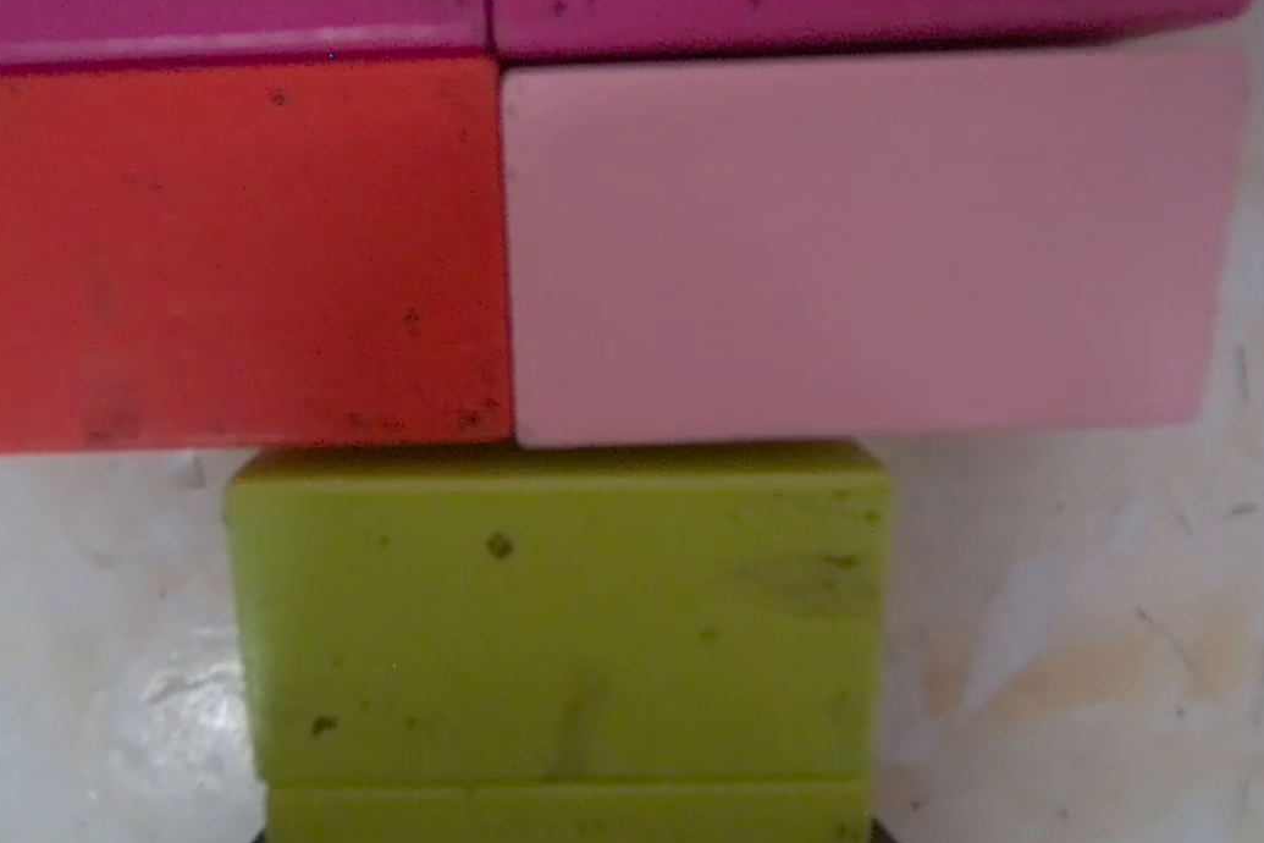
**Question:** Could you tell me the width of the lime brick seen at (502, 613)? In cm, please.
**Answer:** about 3.1 centimetres

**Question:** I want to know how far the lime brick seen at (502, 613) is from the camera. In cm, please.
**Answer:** about 7.7 centimetres

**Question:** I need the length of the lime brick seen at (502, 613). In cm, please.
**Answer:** about 6.0 centimetres

